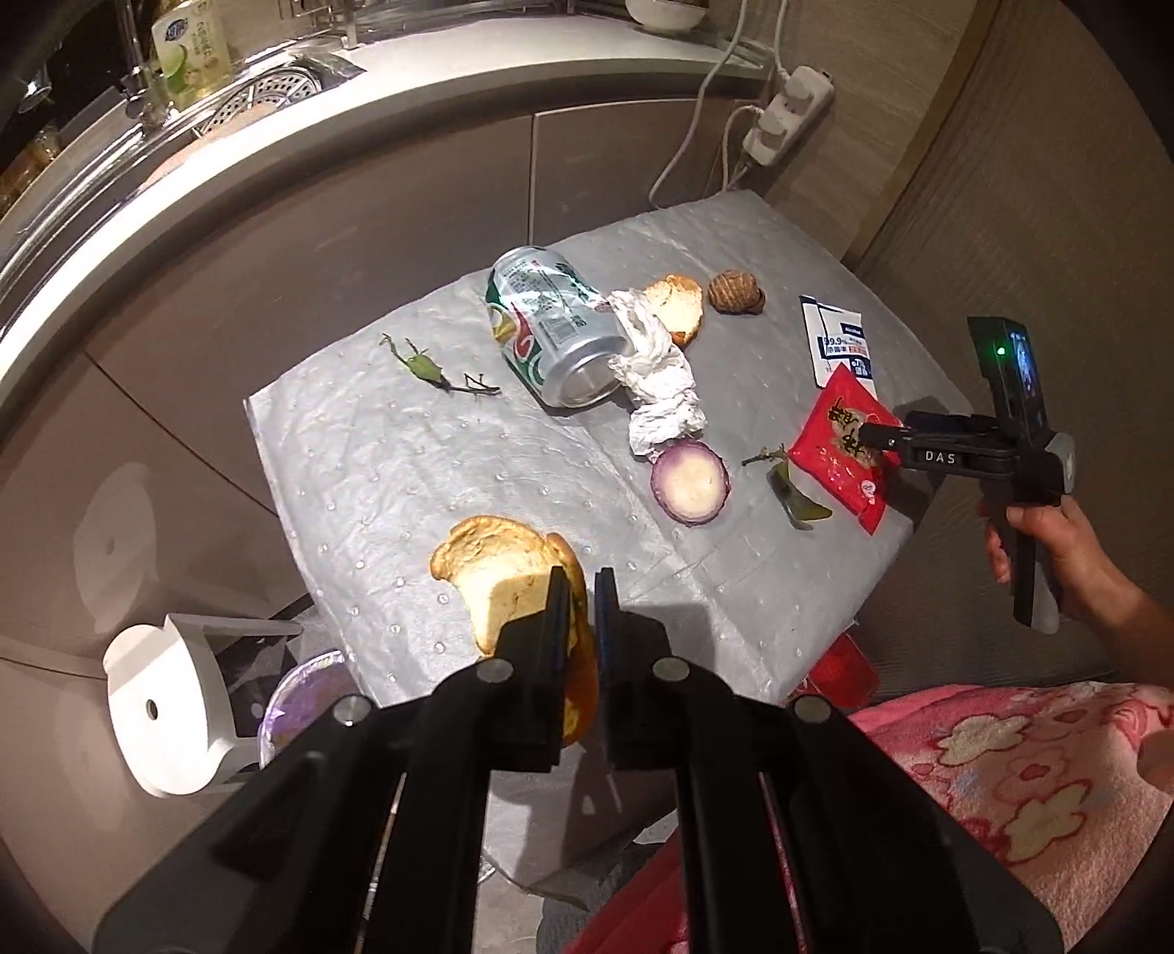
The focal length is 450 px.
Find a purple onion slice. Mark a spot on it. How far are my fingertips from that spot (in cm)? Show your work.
Where the fingertips would meet: pixel (578, 595), depth ~ 13.1 cm
Purple onion slice: pixel (690, 481), depth ~ 26.6 cm
Ahead = object depth - fingertip depth = 26.6 - 13.1 = 13.5 cm
Right of the fingertips ~ 6.6 cm
Down from the fingertips ~ -3.2 cm
Straight-line distance = sqrt(ahead**2 + right**2 + down**2) = sqrt(13.5**2 + 6.6**2 + (-3.2)**2) = 15.4 cm
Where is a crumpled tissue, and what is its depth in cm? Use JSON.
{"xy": [660, 388], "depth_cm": 27.0}
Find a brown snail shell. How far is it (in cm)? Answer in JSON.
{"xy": [736, 293], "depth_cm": 33.2}
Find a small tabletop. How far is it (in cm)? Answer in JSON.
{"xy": [412, 470], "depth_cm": 27.2}
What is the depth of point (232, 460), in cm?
41.3
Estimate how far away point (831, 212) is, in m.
0.45
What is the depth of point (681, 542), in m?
0.27
